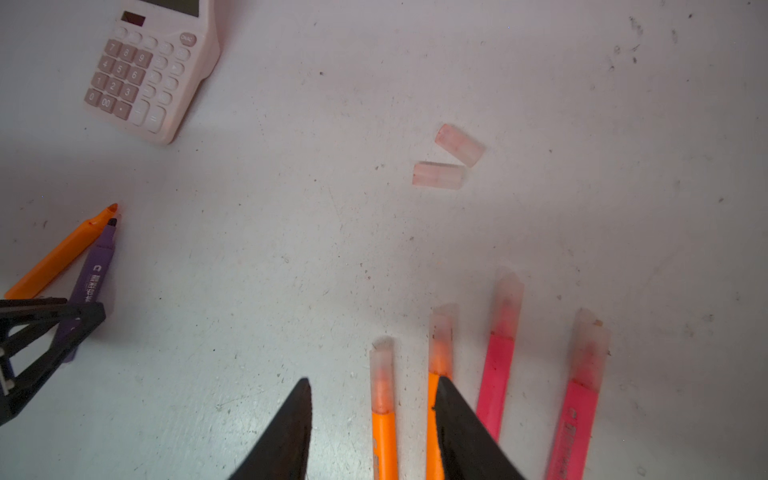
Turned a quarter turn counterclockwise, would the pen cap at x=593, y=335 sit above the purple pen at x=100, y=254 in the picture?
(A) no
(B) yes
(B)

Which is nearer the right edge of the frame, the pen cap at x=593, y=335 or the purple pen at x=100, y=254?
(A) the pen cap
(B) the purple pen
(A)

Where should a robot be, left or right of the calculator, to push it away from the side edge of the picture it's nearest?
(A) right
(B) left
(B)

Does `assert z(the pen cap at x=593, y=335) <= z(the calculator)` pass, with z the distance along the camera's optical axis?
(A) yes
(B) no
(A)

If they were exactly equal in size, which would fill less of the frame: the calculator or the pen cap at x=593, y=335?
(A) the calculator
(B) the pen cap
(A)

